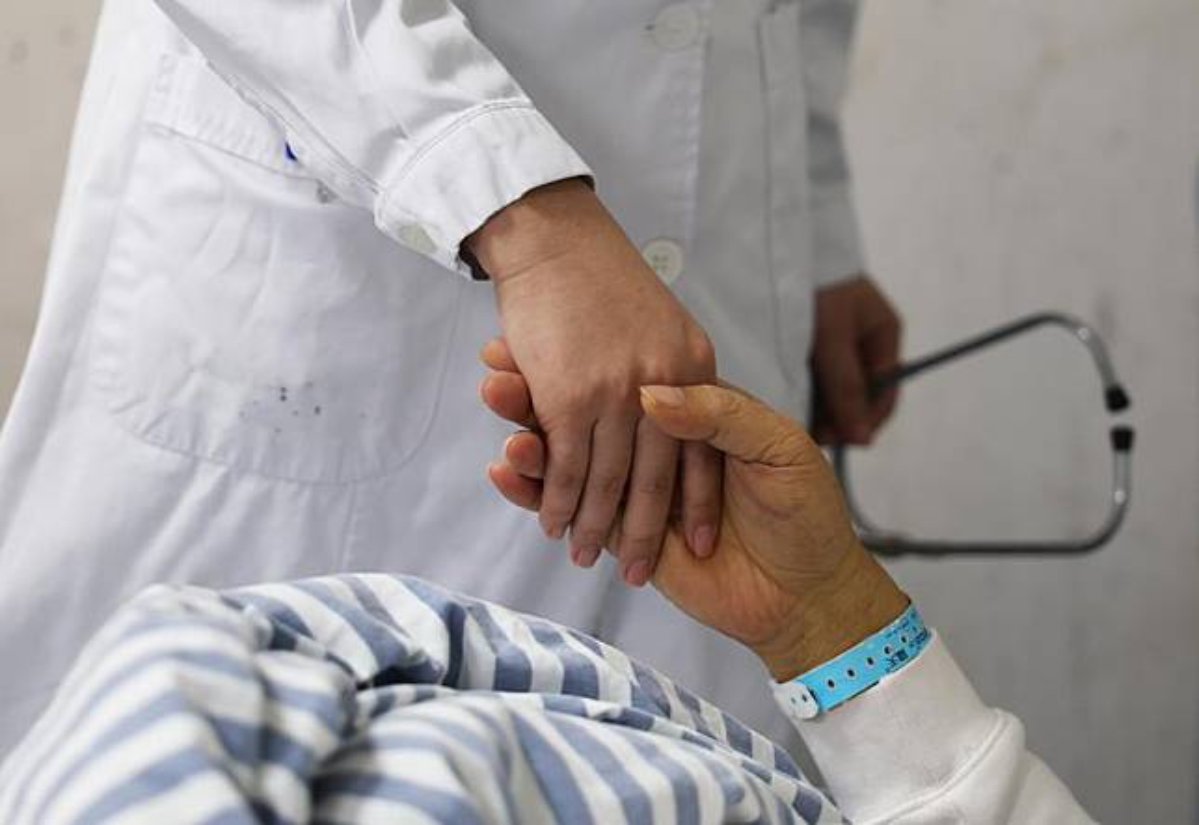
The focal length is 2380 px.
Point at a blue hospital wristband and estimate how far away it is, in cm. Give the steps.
Position in the image: (855, 669)
Edges: (782, 710), (926, 628)
Span in the image = √((926 − 782)² + (710 − 628)²) = 166 px
Actual span ≈ 6.6 cm
Depth = focal length × actual span / span in the image = 2380 × 6.6 / 166 = 94.6 cm
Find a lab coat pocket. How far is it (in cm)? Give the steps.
Position in the image: (261, 302)
Edges: (142, 131), (380, 473)
Span in the image = √((380 − 142)² + (473 − 131)²) = 417 px
Actual span ≈ 18.7 cm
Depth = focal length × actual span / span in the image = 2380 × 18.7 / 417 = 106.7 cm
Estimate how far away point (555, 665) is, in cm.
81.8
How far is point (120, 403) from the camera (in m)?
1.06
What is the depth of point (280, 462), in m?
1.06
